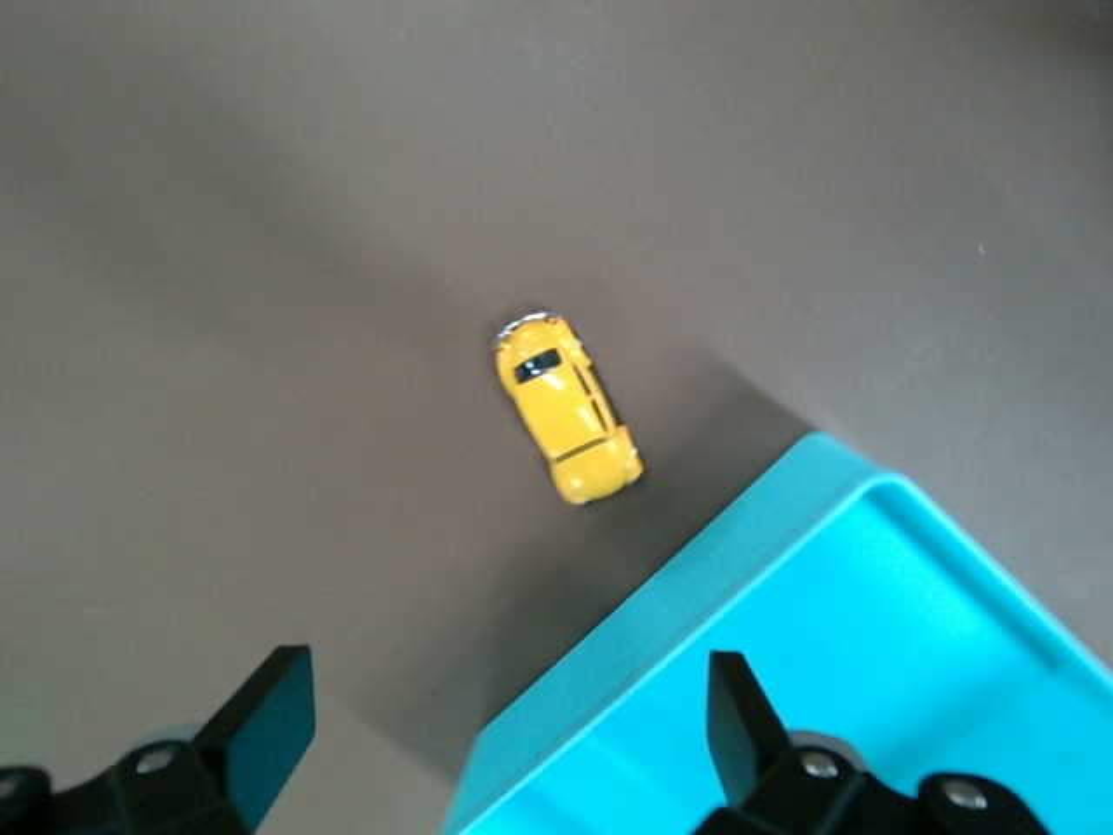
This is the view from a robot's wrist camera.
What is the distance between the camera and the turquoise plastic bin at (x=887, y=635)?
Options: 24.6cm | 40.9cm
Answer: 40.9cm
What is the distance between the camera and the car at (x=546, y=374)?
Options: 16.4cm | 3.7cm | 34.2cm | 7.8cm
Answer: 34.2cm
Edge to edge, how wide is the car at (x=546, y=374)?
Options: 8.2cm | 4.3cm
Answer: 4.3cm
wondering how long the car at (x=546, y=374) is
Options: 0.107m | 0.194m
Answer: 0.107m
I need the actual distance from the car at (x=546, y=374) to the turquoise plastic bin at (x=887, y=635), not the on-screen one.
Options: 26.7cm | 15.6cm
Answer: 26.7cm
